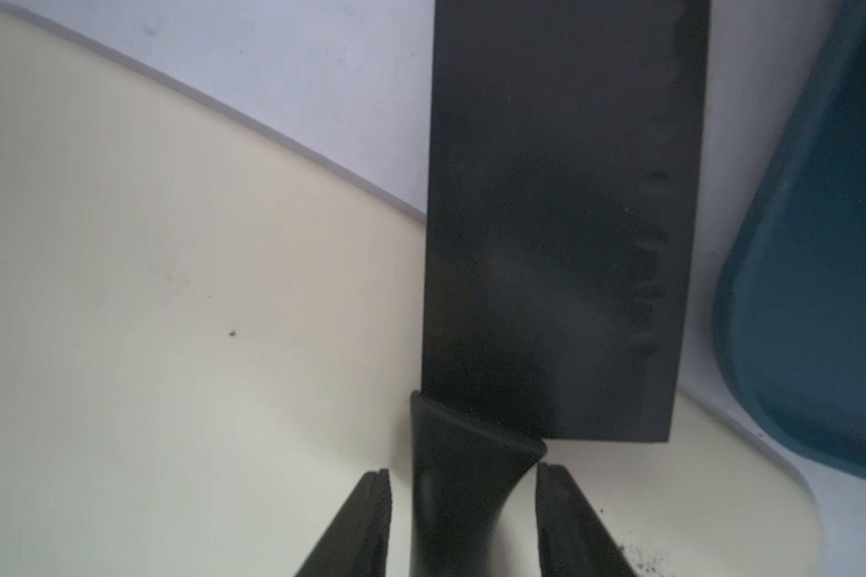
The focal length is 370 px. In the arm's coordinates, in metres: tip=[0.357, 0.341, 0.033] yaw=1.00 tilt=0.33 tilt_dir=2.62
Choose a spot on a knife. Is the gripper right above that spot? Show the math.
Knife: at (555, 182)
Going straight down, the gripper lands at: (433, 461)
Error right in the picture ~ 0.032 m
Error up in the picture ~ 0.069 m
Picture right, in the arm's axes = (cos(yaw), sin(yaw)) = (cos(1.00), sin(1.00)) = (0.540, 0.841)
Picture up, in the arm's axes = (-sin(yaw), cos(yaw)) = (-0.841, 0.540)
Move = error right * picture right + error up * picture up = 0.032 * (0.540, 0.841) + 0.069 * (-0.841, 0.540) = (-0.041, 0.064) m
Goal = tip + move = (0.357, 0.341) + (-0.041, 0.064) = (0.316, 0.405) m
Distance to move = sqrt((-0.041)**2 + 0.064**2) = 0.076 m
Lined up (within 0.02 m)? 0.076 >= 0.02, so no
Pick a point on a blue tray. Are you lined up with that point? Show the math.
Blue tray: at (856, 269)
Going straight down, the gripper lands at: (433, 461)
Error right in the picture ~ 0.112 m
Error up in the picture ~ 0.048 m
Picture right, in the arm's axes = (cos(yaw), sin(yaw)) = (cos(1.00), sin(1.00)) = (0.540, 0.841)
Picture up, in the arm's axes = (-sin(yaw), cos(yaw)) = (-0.841, 0.540)
Move = error right * picture right + error up * picture up = 0.112 * (0.540, 0.841) + 0.048 * (-0.841, 0.540) = (0.020, 0.120) m
Goal = tip + move = (0.357, 0.341) + (0.020, 0.120) = (0.377, 0.461) m
Distance to move = sqrt(0.020**2 + 0.120**2) = 0.122 m
Lined up (within 0.02 m)? 0.122 >= 0.02, so no
